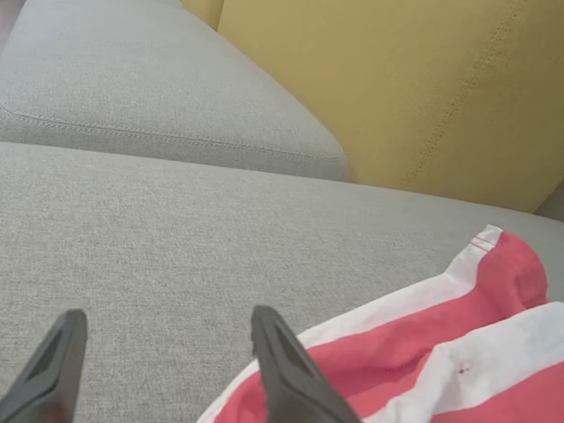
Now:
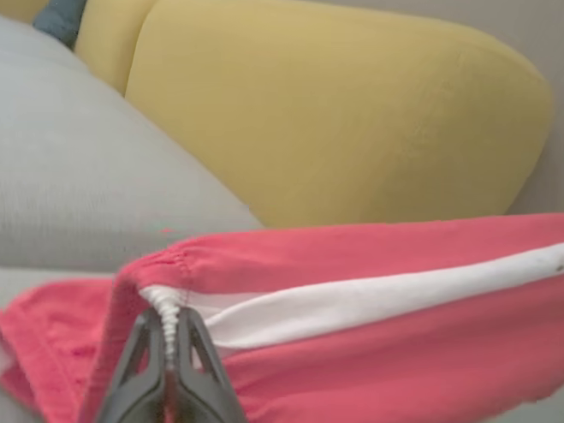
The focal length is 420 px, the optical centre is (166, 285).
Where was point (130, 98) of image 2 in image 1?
[221, 31]
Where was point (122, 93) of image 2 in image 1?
[215, 26]
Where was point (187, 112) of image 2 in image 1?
[276, 39]
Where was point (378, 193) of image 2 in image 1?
[454, 102]
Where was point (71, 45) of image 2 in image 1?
out of view
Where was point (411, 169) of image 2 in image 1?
[490, 75]
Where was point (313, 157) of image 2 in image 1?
[393, 71]
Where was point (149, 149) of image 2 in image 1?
[232, 72]
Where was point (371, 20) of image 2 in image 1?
out of view
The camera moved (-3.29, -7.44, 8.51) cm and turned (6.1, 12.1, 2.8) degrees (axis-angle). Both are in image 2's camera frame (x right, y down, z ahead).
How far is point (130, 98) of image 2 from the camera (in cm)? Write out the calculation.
In image 1: (221, 31)
Lens distortion: small
Corrected for the turn = (221, 31) rotated by (-6.1, -12.1, -2.8) degrees = (121, 89)
Shift in x = 121 - 130 = -9 px, too small to triangulate
Estimated depth ≈ 135.8 cm
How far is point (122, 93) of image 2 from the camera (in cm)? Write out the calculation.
In image 1: (215, 26)
Lens distortion: small
Corrected for the turn = (215, 26) rotated by (-6.1, -12.1, -2.8) degrees = (115, 84)
Shift in y = 84 - 93 = -9 px, too small to triangulate
Estimated depth ≈ 144.8 cm
